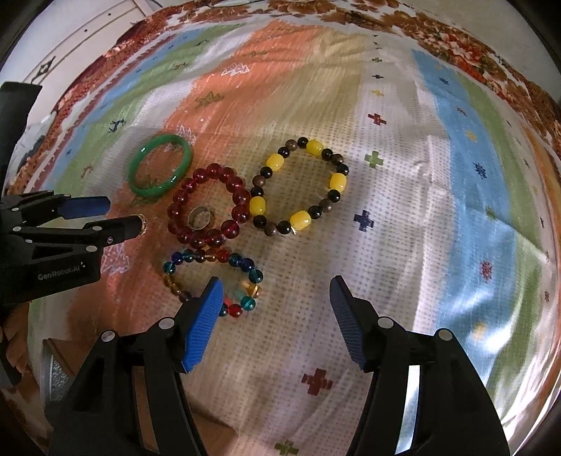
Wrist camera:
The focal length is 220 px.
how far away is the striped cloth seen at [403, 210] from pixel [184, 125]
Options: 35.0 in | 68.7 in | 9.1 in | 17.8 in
9.1 in
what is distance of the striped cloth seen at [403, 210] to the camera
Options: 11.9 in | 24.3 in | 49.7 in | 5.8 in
5.8 in
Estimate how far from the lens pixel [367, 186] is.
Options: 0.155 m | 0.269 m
0.155 m
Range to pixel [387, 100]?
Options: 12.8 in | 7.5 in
7.5 in
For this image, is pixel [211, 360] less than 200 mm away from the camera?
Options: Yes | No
Yes
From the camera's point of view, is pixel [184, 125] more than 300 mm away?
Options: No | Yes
No
